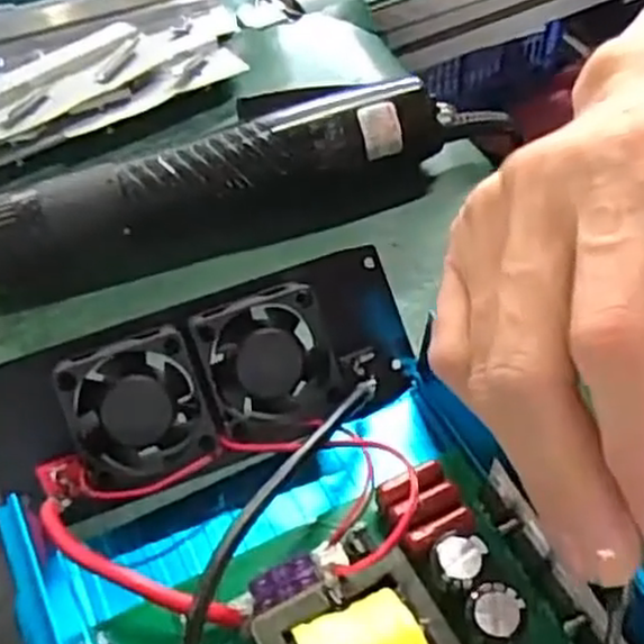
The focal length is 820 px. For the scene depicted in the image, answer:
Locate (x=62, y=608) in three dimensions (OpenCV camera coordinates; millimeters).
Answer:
(-75, 83, 236)

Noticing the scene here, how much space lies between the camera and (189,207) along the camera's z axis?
32.6 cm

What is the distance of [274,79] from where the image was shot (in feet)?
1.301

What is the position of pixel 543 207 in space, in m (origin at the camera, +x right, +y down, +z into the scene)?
(0.051, -0.027, 0.191)

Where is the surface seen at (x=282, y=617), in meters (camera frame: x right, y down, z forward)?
(-0.010, 0.075, 0.209)

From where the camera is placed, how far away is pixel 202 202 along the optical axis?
12.83 inches

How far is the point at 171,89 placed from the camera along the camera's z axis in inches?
14.95

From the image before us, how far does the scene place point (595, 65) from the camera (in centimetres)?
26.3

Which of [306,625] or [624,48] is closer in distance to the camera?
[306,625]

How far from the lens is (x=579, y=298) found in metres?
0.167

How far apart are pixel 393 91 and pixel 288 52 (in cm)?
9.0

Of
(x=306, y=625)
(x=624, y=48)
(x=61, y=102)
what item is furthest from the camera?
(x=61, y=102)

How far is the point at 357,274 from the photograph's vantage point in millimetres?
278

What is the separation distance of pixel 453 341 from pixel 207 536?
4.09 inches

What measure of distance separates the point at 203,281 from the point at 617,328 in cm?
20.6

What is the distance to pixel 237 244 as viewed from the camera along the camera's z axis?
341 millimetres

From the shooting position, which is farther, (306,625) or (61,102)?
(61,102)

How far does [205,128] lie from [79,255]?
101 millimetres

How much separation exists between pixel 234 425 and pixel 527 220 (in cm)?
11.1

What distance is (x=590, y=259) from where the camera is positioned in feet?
0.562

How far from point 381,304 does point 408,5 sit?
0.240 meters

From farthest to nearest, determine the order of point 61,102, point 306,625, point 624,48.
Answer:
point 61,102 > point 624,48 > point 306,625
